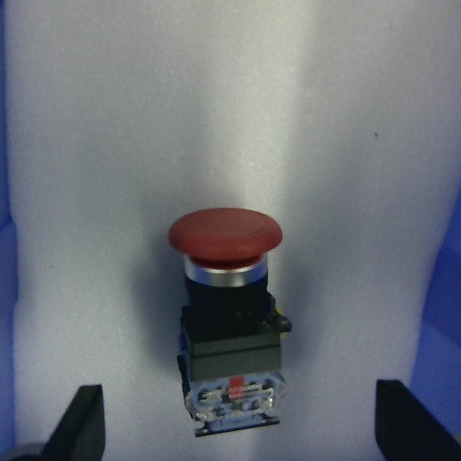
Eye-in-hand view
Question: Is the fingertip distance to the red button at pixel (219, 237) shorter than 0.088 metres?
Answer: Yep.

